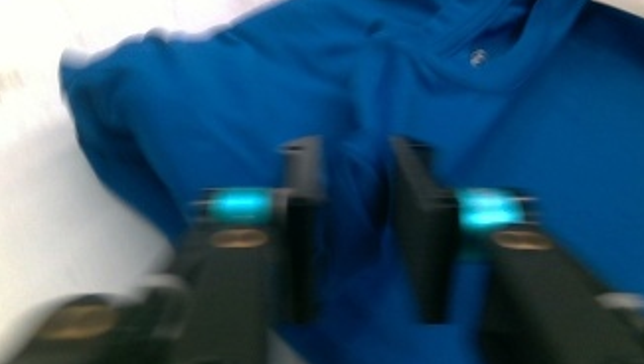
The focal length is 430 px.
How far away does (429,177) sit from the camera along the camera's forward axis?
0.294ft

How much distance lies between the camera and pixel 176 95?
5.29 inches

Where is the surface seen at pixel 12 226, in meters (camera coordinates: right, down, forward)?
(-0.096, 0.014, 0.132)

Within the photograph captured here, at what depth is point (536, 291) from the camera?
0.061 metres

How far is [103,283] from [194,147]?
4.9 cm

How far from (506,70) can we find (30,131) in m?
0.224

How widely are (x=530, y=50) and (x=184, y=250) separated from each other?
9.44 inches

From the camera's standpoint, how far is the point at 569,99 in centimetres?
24.6

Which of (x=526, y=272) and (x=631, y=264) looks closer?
(x=526, y=272)

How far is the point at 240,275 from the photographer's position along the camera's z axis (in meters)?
0.062

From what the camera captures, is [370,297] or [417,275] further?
[370,297]

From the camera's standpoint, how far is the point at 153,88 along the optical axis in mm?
127

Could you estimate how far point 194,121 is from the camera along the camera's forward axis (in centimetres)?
13.1

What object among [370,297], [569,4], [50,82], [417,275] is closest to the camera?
[417,275]

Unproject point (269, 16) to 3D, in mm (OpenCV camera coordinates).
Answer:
(-26, -81, 208)

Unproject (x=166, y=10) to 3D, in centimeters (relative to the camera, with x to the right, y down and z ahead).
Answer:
(-7.9, -8.7, 21.3)

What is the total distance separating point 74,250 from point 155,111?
51 mm

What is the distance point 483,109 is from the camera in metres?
0.210

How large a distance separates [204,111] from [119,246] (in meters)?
0.051

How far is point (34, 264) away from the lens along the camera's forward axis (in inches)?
4.97

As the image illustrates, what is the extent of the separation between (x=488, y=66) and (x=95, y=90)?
191 mm

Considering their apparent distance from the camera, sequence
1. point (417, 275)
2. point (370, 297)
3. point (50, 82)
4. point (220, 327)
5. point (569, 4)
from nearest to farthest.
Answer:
point (220, 327) → point (417, 275) → point (370, 297) → point (50, 82) → point (569, 4)
